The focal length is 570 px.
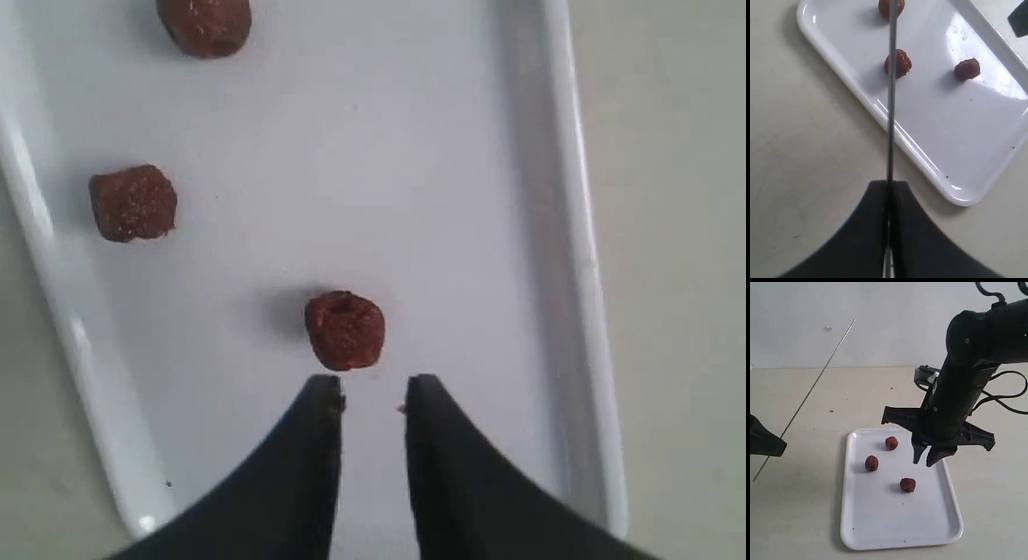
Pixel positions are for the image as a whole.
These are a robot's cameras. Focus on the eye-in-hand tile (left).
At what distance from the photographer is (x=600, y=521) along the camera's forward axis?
0.645 feet

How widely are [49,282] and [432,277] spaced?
143 mm

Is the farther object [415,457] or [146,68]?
[146,68]

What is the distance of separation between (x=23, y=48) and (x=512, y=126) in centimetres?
16.7

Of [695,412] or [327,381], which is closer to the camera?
[327,381]

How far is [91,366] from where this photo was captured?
0.744 ft

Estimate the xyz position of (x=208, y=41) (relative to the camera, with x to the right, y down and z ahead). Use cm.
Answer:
(-4.7, -6.2, 16.6)

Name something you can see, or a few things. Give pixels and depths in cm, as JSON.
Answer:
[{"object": "tray", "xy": [466, 175], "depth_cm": 17.8}]

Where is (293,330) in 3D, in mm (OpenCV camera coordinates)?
(-28, 26, 206)

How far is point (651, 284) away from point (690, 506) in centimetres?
7.8

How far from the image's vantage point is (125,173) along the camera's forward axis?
0.607 feet

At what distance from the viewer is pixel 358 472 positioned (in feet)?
0.710

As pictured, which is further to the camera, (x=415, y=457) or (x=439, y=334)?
(x=439, y=334)

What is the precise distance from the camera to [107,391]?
0.230 metres

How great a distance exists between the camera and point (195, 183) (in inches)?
7.81

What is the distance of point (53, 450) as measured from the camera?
0.814ft

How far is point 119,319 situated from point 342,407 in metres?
0.092

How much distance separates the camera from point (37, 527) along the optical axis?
0.263m
